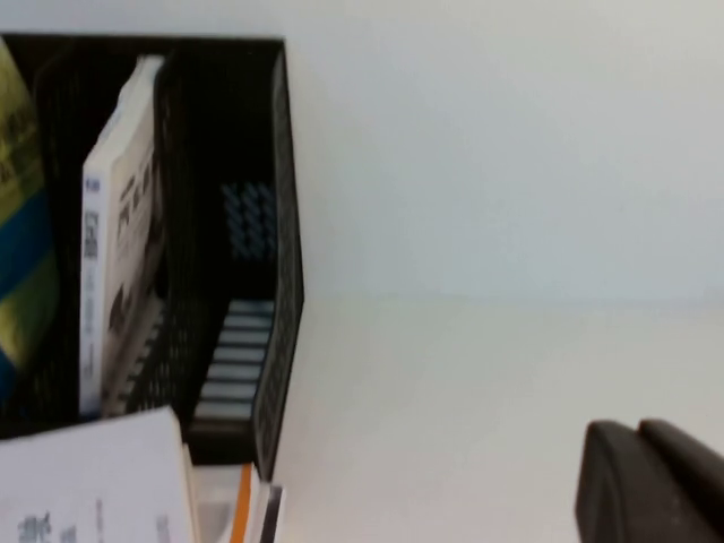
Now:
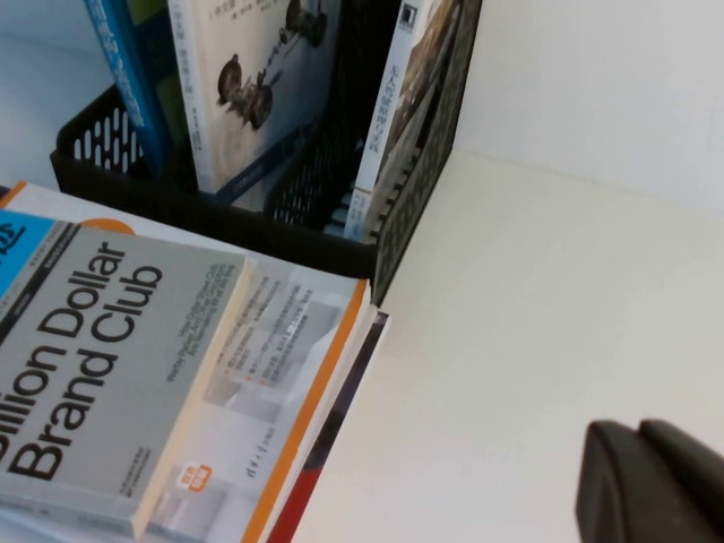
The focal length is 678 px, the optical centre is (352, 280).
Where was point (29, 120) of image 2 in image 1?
out of view
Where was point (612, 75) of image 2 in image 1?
[425, 205]
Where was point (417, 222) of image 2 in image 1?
[289, 377]
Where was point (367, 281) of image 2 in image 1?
[251, 464]
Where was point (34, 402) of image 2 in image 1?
out of view
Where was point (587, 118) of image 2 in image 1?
[416, 244]
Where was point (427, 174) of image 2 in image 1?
[286, 333]
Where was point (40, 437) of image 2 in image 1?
out of view
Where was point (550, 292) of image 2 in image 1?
[428, 414]
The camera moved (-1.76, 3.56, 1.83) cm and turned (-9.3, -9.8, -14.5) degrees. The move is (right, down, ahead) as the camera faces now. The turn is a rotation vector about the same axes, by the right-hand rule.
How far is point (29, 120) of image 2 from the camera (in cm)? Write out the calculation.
Match in image 1: out of view, so can't triangulate
Depth by eye ≈ 64.0 cm
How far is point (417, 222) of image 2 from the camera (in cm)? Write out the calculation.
Match in image 1: (289, 377)
Lens distortion: small
Corrected for the turn = (289, 377) rotated by (9.3, 9.8, 14.5) degrees = (396, 263)
Shift in y = 263 − 222 = 41 px
Pixels from centre = 263 − 280 = -17 px
Depth = (focal length × move down − pixels from centre × move ahead) ÷ shift = (678 × 3.56 − (-17) × 1.83) ÷ 41 = (2413.68 − (-31.11)) ÷ 41 = 2444.79 ÷ 41 = 59.6 cm
